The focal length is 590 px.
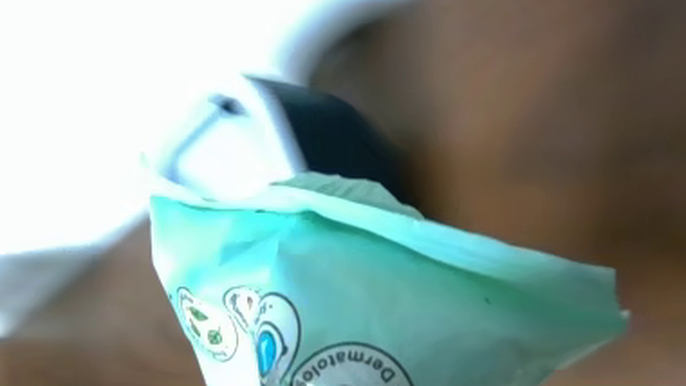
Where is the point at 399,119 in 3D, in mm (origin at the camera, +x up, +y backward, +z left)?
(33, -273, -26)

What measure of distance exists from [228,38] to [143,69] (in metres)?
0.05

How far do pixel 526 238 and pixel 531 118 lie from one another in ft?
0.15

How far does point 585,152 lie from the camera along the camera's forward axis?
20.3 centimetres

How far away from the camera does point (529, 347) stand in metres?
0.07

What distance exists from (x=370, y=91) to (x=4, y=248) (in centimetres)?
43.9

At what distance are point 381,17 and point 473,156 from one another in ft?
0.32

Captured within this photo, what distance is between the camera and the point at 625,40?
0.656 feet

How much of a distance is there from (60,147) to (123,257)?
0.464ft

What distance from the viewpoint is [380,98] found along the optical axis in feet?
0.94

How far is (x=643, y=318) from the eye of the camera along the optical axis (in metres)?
0.18

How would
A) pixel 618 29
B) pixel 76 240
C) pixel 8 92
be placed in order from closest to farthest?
pixel 618 29, pixel 8 92, pixel 76 240

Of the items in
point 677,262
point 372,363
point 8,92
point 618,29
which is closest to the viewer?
point 372,363

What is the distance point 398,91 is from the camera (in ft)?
0.91

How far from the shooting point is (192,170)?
0.797 feet

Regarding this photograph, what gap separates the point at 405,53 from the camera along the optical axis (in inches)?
10.95

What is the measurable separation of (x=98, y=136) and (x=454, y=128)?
0.815 ft

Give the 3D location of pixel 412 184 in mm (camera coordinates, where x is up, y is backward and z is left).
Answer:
(3, -261, -30)

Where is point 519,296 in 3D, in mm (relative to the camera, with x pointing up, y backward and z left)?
(-13, -72, -21)

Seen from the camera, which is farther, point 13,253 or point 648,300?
point 13,253

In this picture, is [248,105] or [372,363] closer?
[372,363]

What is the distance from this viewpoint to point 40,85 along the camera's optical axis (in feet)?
1.08

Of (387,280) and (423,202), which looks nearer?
(387,280)
